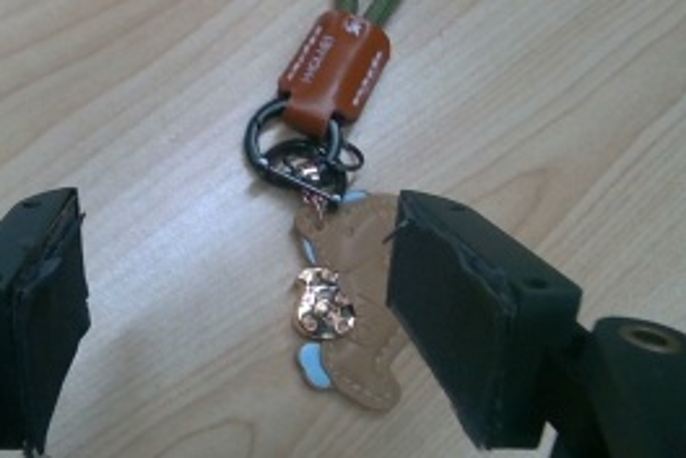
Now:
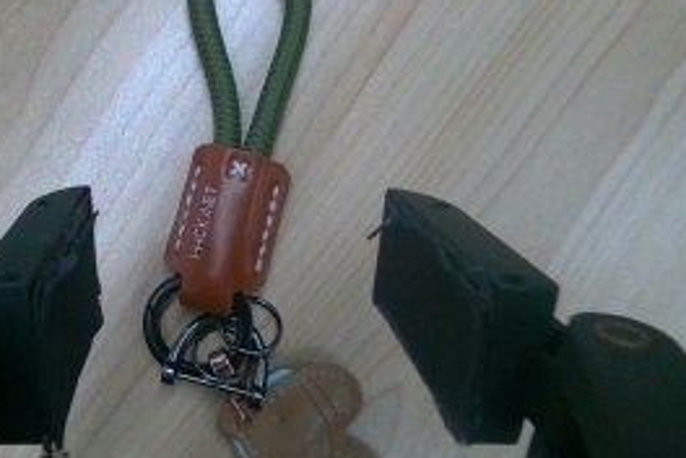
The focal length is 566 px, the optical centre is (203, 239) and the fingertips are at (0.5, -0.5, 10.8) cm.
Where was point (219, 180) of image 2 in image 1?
[338, 31]
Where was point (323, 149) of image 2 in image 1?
[418, 52]
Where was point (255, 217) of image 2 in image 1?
[361, 65]
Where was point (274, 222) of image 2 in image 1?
[373, 76]
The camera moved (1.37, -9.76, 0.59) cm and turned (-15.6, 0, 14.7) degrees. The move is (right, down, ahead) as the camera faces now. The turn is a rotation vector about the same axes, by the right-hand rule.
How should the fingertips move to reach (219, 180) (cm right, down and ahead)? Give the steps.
In image 1: (338, 31)
Lens distortion: small
Corrected for the turn = (338, 31) rotated by (15.6, 0, -14.7) degrees = (272, -202)
Disparity in y = -202 − 180 = -382 px
Pixels from centre = -202 − 239 = -441 px
Depth = (focal length × move down − pixels from centre × move ahead) / disparity = (566 × (-9.76) − (-441) × 0.59) / (-382) = (-5524.16 − (-260.19)) / (-382) = -5263.97 / (-382) = 13.8 cm
Right of the camera = (x − centre x) × depth / focal length = (219 − 203) × 13.8 / 566 = 0.4 cm
Down from the camera = (y − centre y) × depth / focal length = (180 − 239) × 13.8 / 566 = -1.4 cm
Offset = (right, down, depth) − fingertips = (0.4, -1.4, 13.8) − (0.5, -0.5, 10.8) = (-0.1, -0.9, 3.0) cm
Would the fingertips close on that exact spot? no
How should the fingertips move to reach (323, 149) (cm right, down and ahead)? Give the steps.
In image 1: (418, 52)
Lens distortion: small
Corrected for the turn = (418, 52) rotated by (15.6, 0, -14.7) degrees = (367, -200)
Disparity in y = -200 − 149 = -349 px
Pixels from centre = -200 − 239 = -439 px
Depth = (focal length × move down − pixels from centre × move ahead) / disparity = (566 × (-9.76) − (-439) × 0.59) / (-349) = (-5524.16 − (-259.01)) / (-349) = -5265.15 / (-349) = 15.1 cm
Right of the camera = (x − centre x) × depth / focal length = (323 − 203) × 15.1 / 566 = 3.2 cm
Down from the camera = (y − centre y) × depth / focal length = (149 − 239) × 15.1 / 566 = -2.4 cm
Offset = (right, down, depth) − fingertips = (3.2, -2.4, 15.1) − (0.5, -0.5, 10.8) = (2.7, -1.9, 4.3) cm
Would the fingertips close on that exact spot? no
